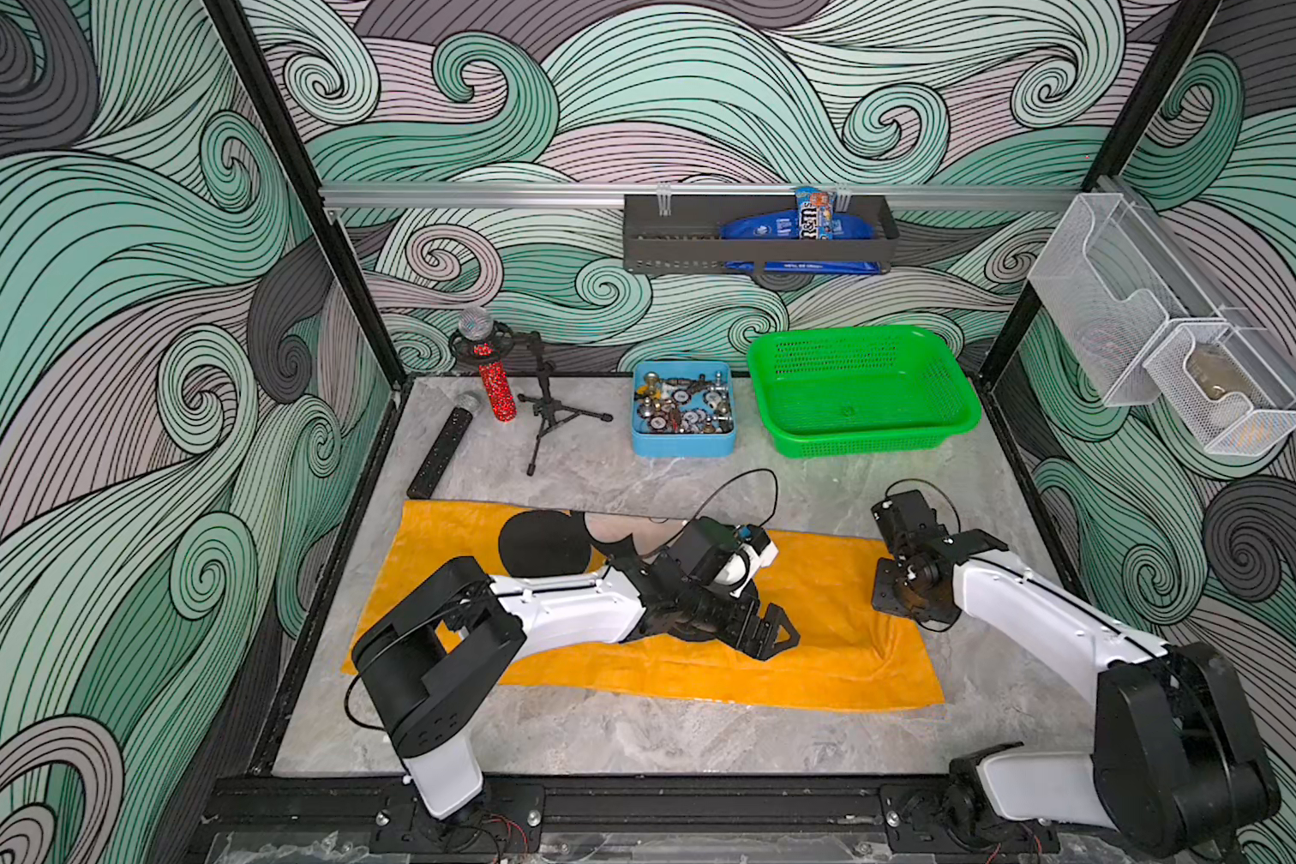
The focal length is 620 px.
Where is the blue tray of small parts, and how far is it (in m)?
(686, 409), 1.176 m
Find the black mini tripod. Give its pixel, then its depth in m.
(549, 411), 1.093 m
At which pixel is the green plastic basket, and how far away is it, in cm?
(897, 391), 120.5 cm
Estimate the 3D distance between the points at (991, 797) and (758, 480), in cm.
56.1
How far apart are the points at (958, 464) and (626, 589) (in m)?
0.74
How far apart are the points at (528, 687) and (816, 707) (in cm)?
39.4
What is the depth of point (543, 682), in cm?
86.1
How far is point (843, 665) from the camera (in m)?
0.86
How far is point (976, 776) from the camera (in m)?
0.65
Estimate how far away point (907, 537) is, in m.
0.71
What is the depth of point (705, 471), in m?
1.09
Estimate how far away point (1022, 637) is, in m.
0.55
